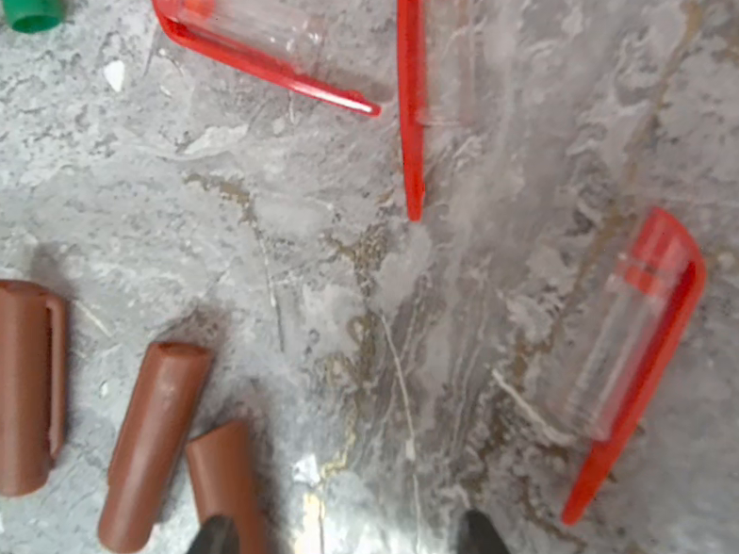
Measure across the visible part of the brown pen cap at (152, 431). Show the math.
Physical size: about 4.4 cm
Edges: (112, 551), (182, 344)
Size in pixels = sqrt((182 - 112)^2 + (551 - 344)^2) = 219 px
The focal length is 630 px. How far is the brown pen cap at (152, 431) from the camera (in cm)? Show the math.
Distance from the camera = focal length * physical size / size in pixels = 630 * 4.4 / 219 = 12.7 cm
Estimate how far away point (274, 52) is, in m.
0.119
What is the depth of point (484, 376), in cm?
11.5
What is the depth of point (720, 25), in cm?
10.3
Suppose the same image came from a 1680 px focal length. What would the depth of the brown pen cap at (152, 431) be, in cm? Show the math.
Distance from the camera = focal length * physical size / size in pixels = 1680 * 4.4 / 219 = 33.8 cm
